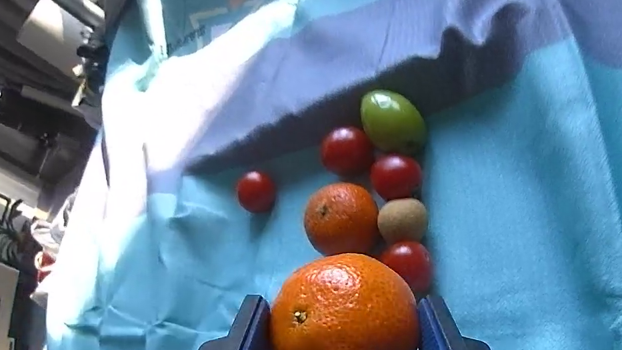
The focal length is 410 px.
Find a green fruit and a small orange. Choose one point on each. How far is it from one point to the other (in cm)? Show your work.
Green fruit: pixel (392, 123), depth ≈ 23.1 cm
Small orange: pixel (340, 213), depth ≈ 21.5 cm
Gap in the image plane ≈ 5.9 cm
Depth gap = 23.1 − 21.5 = 1.6 cm
Distance = √(gap in the image plane² + depth gap²) = √(5.9² + 1.6²) = 6.1 cm
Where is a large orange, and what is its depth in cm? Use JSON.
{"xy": [344, 313], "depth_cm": 10.3}
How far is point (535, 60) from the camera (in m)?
0.186
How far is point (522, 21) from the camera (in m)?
0.196
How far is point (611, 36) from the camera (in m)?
0.191
